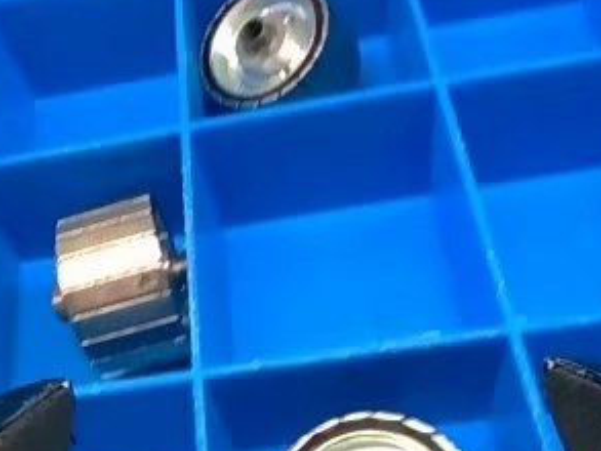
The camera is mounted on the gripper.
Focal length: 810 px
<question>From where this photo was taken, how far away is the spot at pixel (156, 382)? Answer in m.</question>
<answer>0.138</answer>
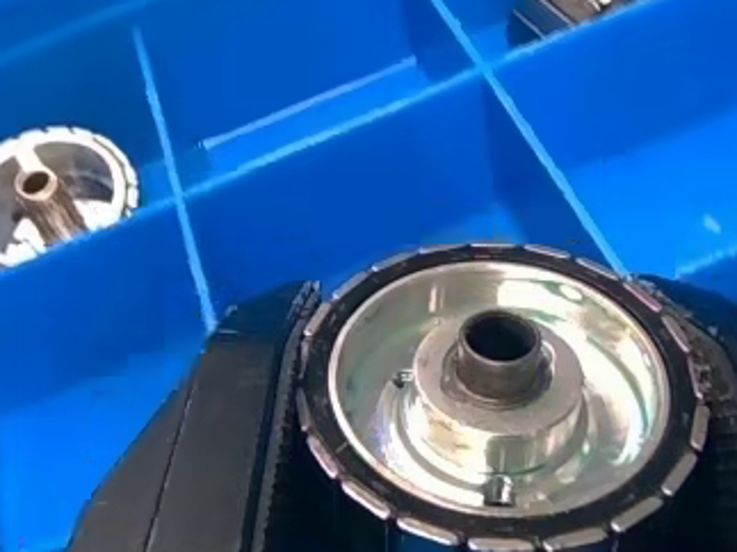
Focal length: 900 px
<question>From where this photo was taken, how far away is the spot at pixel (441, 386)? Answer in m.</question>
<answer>0.076</answer>
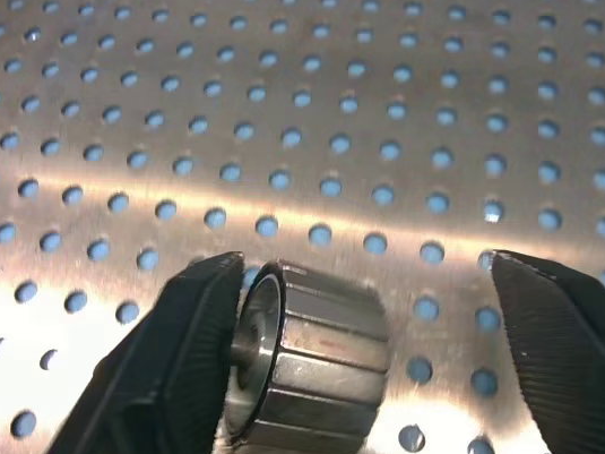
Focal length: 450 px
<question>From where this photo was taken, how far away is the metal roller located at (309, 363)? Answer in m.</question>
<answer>0.083</answer>
